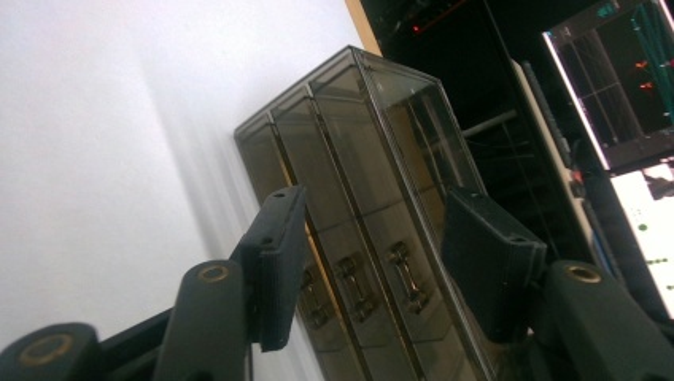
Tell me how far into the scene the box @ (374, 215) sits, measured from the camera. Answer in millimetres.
It's about 180mm away.
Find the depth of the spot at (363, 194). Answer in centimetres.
Close to 18.2cm.
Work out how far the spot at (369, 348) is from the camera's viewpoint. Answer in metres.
0.194m.
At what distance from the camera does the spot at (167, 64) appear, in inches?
8.2in from the camera.
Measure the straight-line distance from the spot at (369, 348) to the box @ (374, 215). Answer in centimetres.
They're about 7.8cm apart.
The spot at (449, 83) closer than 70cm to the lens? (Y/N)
N
